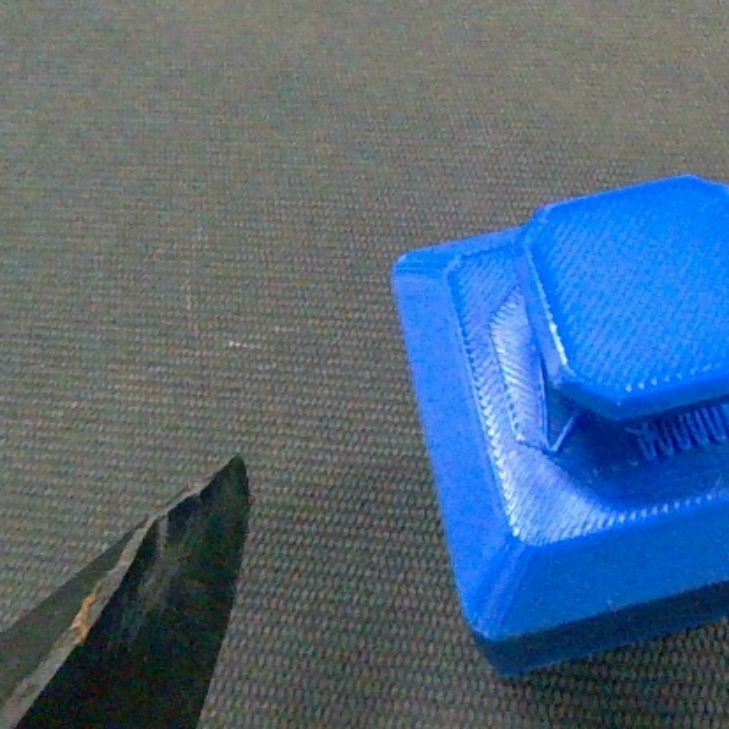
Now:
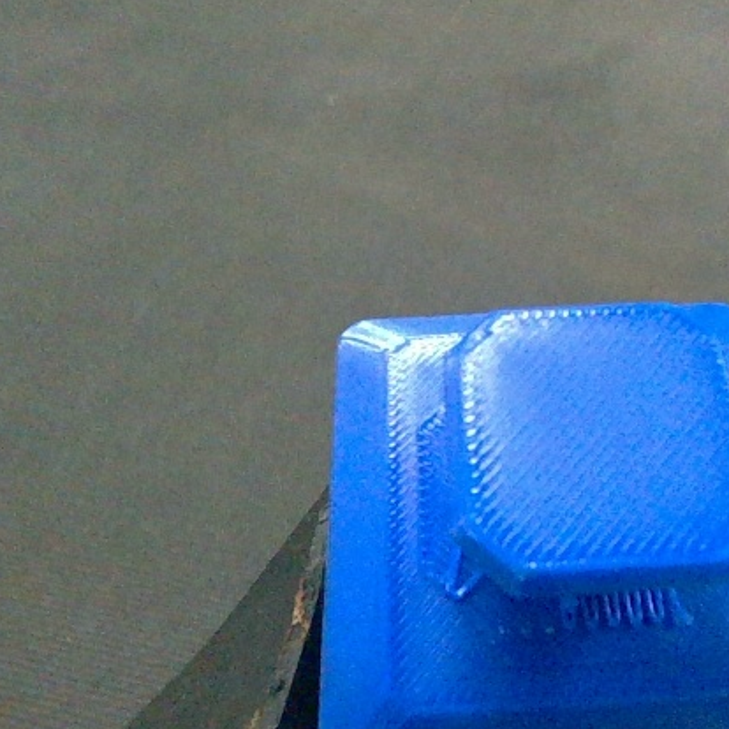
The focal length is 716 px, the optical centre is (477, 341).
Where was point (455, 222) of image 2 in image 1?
[299, 51]
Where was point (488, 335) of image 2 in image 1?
moved
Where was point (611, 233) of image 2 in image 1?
[594, 30]
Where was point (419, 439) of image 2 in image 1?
moved
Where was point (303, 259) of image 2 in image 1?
[7, 164]
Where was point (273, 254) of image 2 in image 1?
out of view
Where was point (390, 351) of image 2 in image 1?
moved
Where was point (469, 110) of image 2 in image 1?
out of view
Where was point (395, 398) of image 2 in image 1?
moved
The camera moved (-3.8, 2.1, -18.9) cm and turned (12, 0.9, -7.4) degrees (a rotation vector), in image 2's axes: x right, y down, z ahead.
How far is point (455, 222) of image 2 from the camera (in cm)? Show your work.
Same point in image 1: (299, 51)
Lens distortion: small
Without the rotation = (299, 51) rotated by (-12, -0.9, 7.4) degrees = (326, 194)
Disparity in x = 326 - 455 = -129 px
Pixels from centre = 326 - 477 = -151 px
Depth = (focal length × move right - pixels from centre × move ahead) / disparity = (716 × (-3.8) - (-151) × (-18.9)) / (-129) = (-2720.8 - 2853.9) / (-129) = -5574.7 / (-129) = 43.2 cm
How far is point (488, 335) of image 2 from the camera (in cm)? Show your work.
Same point in image 1: it moved, so can't triangulate
Depth by eye ≈ 6.8 cm
